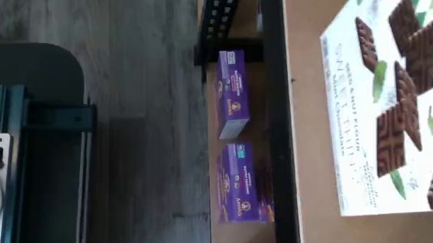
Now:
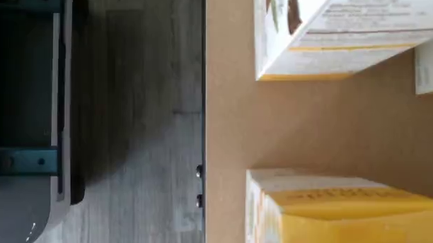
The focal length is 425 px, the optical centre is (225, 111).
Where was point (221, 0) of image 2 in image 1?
[307, 151]
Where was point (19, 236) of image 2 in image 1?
out of view
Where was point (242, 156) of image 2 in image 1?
out of view
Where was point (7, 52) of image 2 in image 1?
[35, 169]
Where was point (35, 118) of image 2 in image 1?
[59, 233]
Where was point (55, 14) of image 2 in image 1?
[82, 133]
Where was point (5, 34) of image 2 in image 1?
[34, 152]
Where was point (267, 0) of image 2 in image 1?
[378, 168]
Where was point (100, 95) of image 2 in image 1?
[101, 201]
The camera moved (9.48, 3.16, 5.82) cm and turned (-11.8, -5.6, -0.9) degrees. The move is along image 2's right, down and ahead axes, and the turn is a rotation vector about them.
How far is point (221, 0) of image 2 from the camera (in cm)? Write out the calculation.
Match in image 1: (307, 151)
Lens distortion: small
Corrected for the turn = (307, 151) rotated by (11.8, 5.6, 0.9) degrees = (351, 65)
Parallax in x = 351 − 221 = 130 px
Pixels from centre = 351 − 225 = 126 px
Depth = (focal length × move right − pixels from centre × move ahead) / parallax = (425 × 9.48 − 126 × 5.82) / 130 = (4029 − 733.32) / 130 = 3295.68 / 130 = 25.4 cm
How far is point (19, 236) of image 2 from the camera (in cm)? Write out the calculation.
Match in image 1: out of view, so can't triangulate
Depth by eye ≈ 61.7 cm
